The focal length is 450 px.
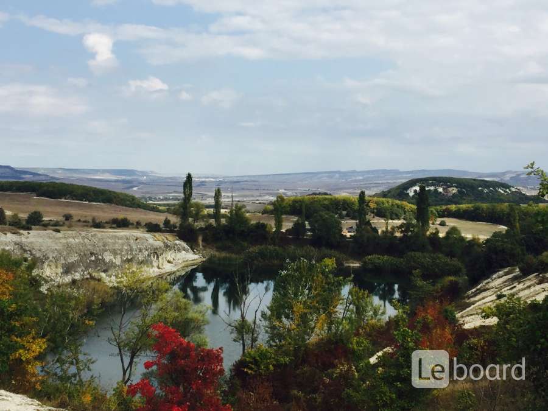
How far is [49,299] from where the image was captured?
91.2ft

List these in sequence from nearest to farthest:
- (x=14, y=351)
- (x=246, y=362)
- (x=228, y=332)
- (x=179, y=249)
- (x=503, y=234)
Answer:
(x=14, y=351), (x=246, y=362), (x=228, y=332), (x=503, y=234), (x=179, y=249)

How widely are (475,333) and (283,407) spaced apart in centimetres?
1195

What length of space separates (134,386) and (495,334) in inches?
535

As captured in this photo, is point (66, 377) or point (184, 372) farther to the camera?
point (66, 377)

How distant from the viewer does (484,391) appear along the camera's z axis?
17.8 meters

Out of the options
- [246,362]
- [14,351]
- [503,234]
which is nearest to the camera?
[14,351]

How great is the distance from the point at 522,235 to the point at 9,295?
58.4m

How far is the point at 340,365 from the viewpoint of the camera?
2439cm

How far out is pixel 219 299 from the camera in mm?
54438

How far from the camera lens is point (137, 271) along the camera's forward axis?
106 ft

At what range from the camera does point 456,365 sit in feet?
64.3

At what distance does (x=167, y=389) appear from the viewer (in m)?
15.5

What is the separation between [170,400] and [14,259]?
25471mm

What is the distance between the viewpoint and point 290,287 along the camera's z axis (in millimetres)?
30562

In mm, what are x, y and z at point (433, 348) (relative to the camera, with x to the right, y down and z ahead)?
(6465, 5787, 18188)

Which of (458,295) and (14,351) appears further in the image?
(458,295)

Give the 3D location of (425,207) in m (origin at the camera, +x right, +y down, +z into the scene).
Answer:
(26.69, 0.43, 79.31)

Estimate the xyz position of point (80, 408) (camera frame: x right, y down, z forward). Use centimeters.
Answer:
(-834, 874, 1939)

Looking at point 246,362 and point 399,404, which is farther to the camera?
point 246,362

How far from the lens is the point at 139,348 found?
2658 cm

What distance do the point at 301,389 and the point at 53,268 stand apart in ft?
135

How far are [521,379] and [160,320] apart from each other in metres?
19.9
